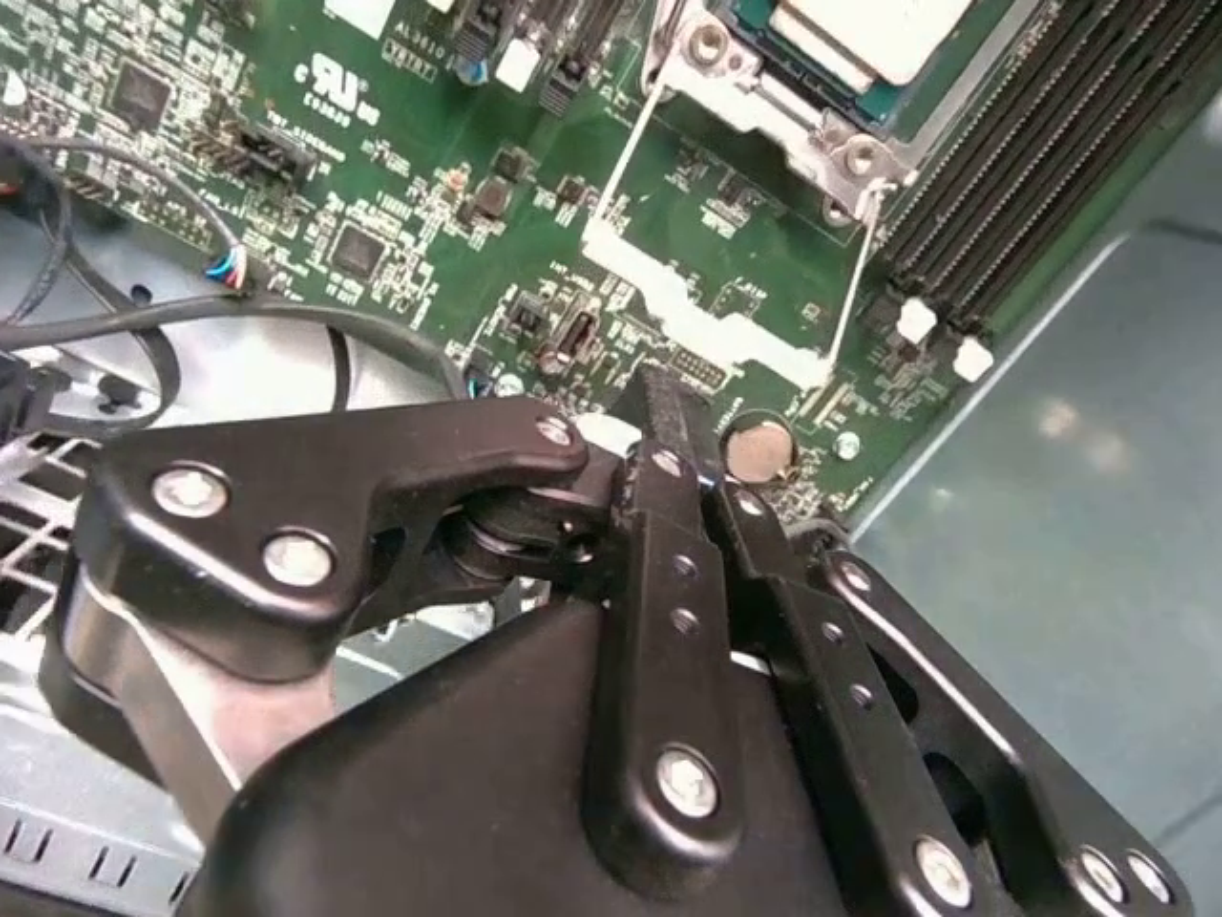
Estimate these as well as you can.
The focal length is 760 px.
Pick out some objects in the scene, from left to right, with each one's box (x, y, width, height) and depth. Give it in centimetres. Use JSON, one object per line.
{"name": "green motherboard", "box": [0, 0, 1209, 520], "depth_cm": 19.4}
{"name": "black cable", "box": [0, 136, 73, 187], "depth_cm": 18.8}
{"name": "black cable", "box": [0, 294, 468, 105], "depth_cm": 20.0}
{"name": "black cable", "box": [25, 136, 216, 112], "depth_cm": 17.2}
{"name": "black cable", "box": [48, 245, 135, 196], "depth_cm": 19.5}
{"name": "square black chip", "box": [109, 61, 63, 71], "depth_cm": 17.9}
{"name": "black cable", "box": [327, 327, 26, 86], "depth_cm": 21.2}
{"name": "square black chip", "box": [330, 224, 56, 57], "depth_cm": 19.8}
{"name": "black memory slot", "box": [540, 0, 86, 117], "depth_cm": 17.5}
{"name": "black memory slot", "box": [886, 0, 233, 267], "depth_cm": 19.7}
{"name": "black memory slot", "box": [905, 0, 277, 290], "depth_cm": 19.4}
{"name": "black memory slot", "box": [932, 0, 284, 306], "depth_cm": 19.1}

